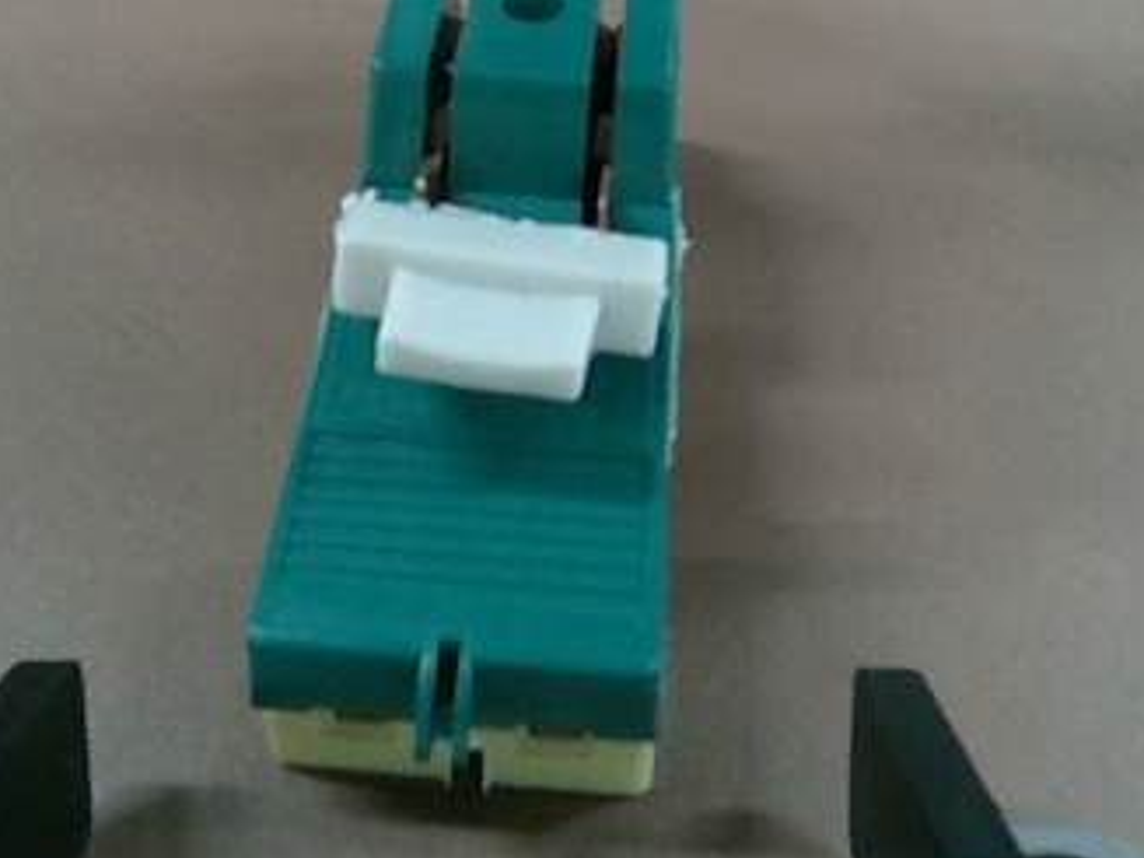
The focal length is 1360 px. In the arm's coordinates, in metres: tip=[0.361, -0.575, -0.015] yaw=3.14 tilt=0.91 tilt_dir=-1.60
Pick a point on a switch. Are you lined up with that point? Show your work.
Switch: at (477, 471)
Going straight down, the gripper lands at: (468, 748)
Offset right in the picture ≈ 0.001 m
Offset up in the picture ≈ 0.016 m
Picture right, in the arm's axes = (cos(yaw), sin(yaw)) = (cos(3.14), sin(3.14)) = (-1.000, 0.002)
Picture up, in the arm's axes = (-sin(yaw), cos(yaw)) = (-0.002, -1.000)
Move = offset right × picture right + offset up × picture up = 0.001 × (-1.000, 0.002) + 0.016 × (-0.002, -1.000) = (-0.001, -0.016) m
Goal = tip + move = (0.361, -0.575) + (-0.001, -0.016) = (0.360, -0.591) m
Distance to move = √((-0.001)² + (-0.016)²) = 0.016 m
Lined up (within 0.02 m)? 0.016 < 0.02, so yes
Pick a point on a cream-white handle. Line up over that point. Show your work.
Cream-white handle: at (491, 295)
Going straight down, the gripper lands at: (468, 748)
Offset right in the picture ≈ 0.003 m
Offset up in the picture ≈ 0.029 m
Picture right, in the arm's axes = (cos(yaw), sin(yaw)) = (cos(3.14), sin(3.14)) = (-1.000, 0.002)
Picture up, in the arm's axes = (-sin(yaw), cos(yaw)) = (-0.002, -1.000)
Move = offset right × picture right + offset up × picture up = 0.003 × (-1.000, 0.002) + 0.029 × (-0.002, -1.000) = (-0.003, -0.029) m
Goal = tip + move = (0.361, -0.575) + (-0.003, -0.029) = (0.358, -0.604) m
Distance to move = √((-0.003)² + (-0.029)²) = 0.029 m
Lined up before moving (within 0.02 m)? 0.029 ≥ 0.02, so no
